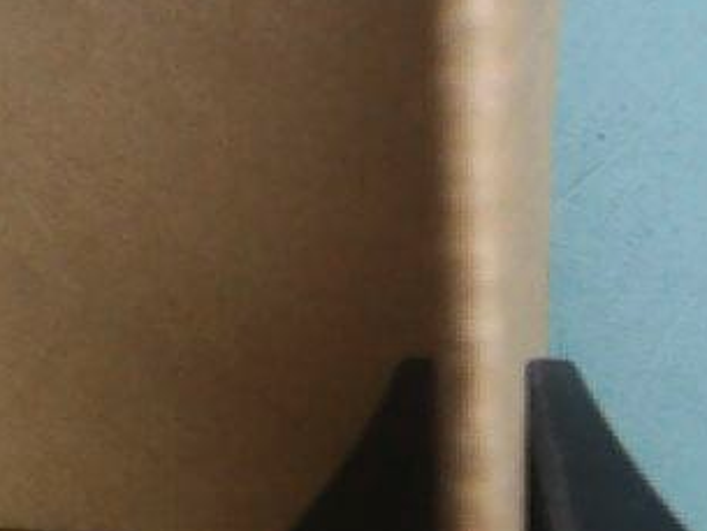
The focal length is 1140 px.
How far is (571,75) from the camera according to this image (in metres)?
0.301

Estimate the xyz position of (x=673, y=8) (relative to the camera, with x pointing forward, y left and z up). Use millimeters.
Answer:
(300, -87, 70)

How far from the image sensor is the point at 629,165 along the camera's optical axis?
0.988 feet

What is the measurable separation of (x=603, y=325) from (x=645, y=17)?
3.32 inches

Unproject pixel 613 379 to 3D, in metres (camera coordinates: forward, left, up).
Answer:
(0.302, -0.068, -0.030)

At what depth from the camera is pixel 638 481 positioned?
94mm

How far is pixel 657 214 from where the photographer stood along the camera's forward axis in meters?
0.301

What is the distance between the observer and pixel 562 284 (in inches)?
11.86

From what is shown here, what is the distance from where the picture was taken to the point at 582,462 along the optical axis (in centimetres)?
9.7

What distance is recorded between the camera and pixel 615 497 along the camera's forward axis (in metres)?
0.092

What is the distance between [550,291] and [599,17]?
7.5 cm

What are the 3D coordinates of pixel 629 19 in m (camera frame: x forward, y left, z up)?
(0.301, -0.075, 0.066)

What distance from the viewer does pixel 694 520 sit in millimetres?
302

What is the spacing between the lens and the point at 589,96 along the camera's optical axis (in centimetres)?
30.1
